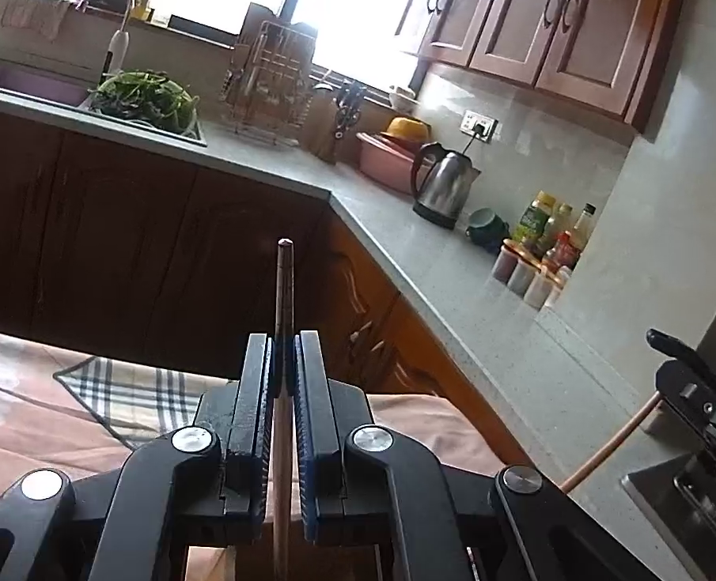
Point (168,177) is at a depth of 111.6 cm.
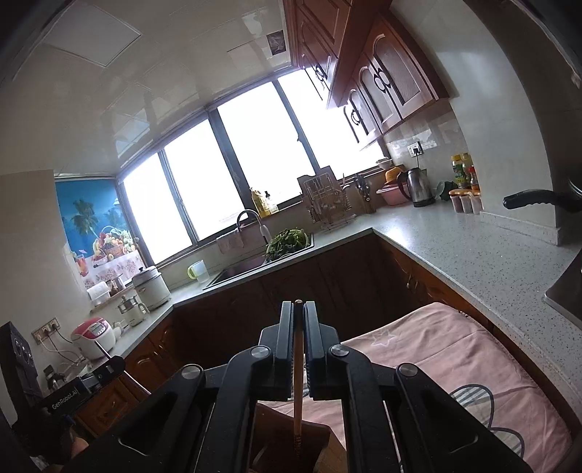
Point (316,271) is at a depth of 127.3 cm.
